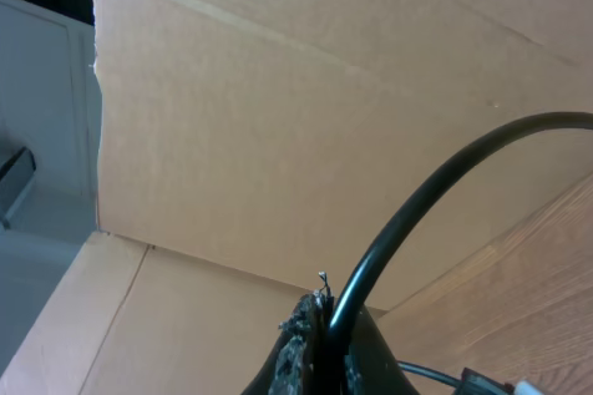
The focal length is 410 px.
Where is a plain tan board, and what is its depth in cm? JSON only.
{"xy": [47, 370], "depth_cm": 87.1}
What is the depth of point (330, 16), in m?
0.48
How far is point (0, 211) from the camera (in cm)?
369.1
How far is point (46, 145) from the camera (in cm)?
354.0
